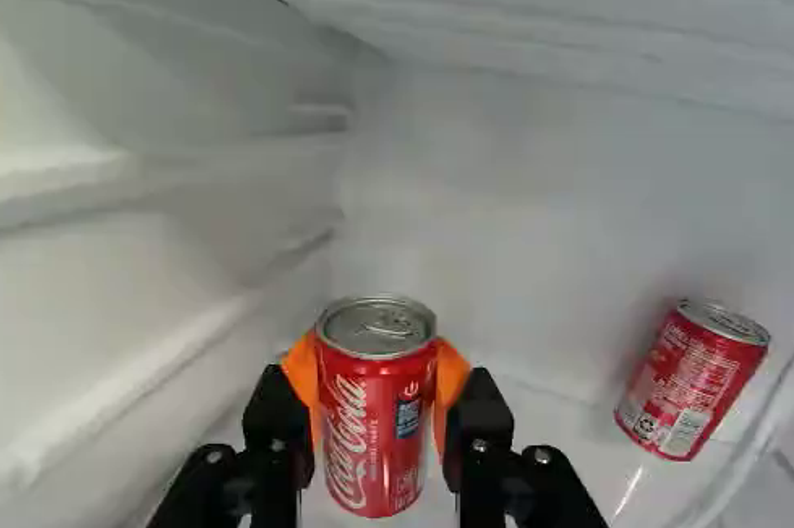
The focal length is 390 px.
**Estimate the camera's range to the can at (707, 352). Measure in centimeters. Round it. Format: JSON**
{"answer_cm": 24}

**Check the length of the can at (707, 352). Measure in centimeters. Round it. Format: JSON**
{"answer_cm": 11}

